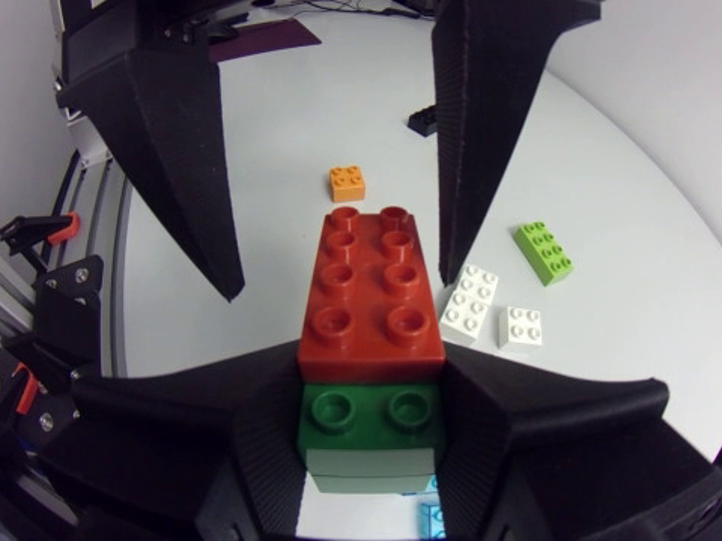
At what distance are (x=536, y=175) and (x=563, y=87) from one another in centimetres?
42.9

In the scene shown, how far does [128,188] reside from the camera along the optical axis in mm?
320

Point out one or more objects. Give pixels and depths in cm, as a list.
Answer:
- red brick (370, 293): 8.4 cm
- green brick (369, 421): 6.7 cm

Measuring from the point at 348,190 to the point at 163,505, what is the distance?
31.5cm

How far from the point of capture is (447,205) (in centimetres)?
8.3

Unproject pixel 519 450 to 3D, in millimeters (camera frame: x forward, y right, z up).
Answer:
(37, 20, -24)

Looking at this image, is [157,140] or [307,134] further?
[307,134]

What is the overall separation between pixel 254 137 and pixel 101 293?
0.871 feet

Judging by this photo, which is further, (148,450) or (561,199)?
(561,199)

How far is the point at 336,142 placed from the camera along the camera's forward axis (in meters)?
0.393

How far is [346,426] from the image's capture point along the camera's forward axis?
0.211 ft

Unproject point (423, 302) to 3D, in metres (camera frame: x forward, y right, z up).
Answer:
(0.080, 0.015, -0.008)

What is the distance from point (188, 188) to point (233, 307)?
19.9cm

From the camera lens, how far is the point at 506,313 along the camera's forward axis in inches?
10.19

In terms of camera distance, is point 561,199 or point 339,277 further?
point 561,199

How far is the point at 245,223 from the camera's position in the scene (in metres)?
0.314

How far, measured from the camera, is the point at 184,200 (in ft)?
0.264

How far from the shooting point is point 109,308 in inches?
8.76
